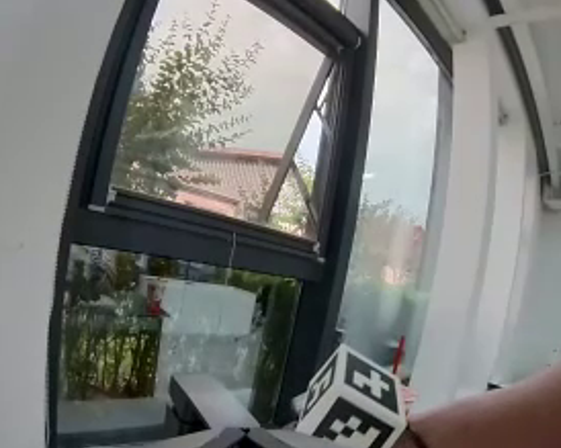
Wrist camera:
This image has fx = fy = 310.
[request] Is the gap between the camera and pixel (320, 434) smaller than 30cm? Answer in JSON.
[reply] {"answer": true}
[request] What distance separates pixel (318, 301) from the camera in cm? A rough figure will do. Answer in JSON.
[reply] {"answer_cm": 96}
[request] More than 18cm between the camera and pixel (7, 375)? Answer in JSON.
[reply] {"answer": true}
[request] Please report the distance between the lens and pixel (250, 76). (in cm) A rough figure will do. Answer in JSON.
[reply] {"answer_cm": 88}
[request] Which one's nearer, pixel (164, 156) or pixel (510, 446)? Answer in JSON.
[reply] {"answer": "pixel (510, 446)"}
